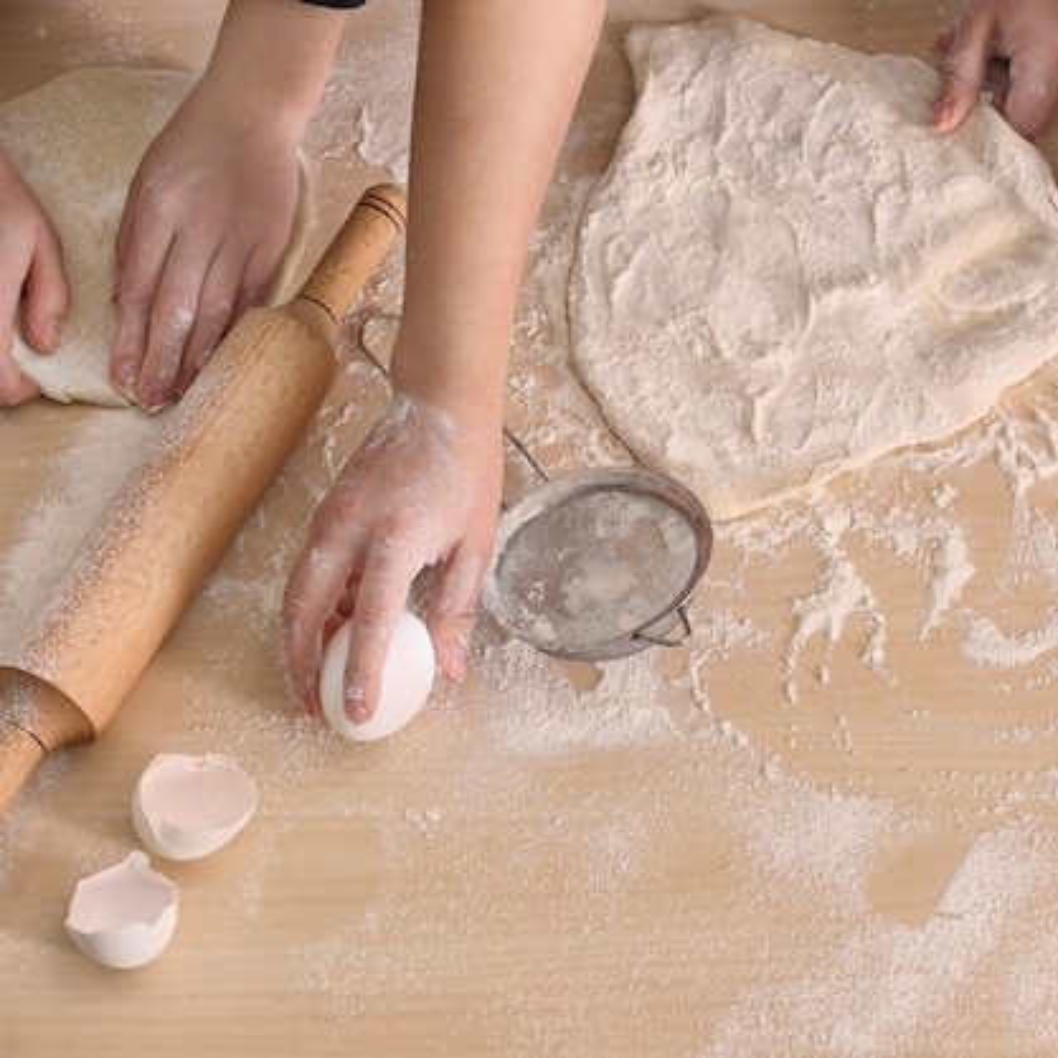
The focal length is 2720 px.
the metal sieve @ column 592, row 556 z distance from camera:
1130 mm
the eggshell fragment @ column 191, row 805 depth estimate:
1075 mm
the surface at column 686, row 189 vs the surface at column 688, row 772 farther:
the surface at column 686, row 189
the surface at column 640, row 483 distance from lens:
1153 mm
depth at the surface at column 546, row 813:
1080 mm
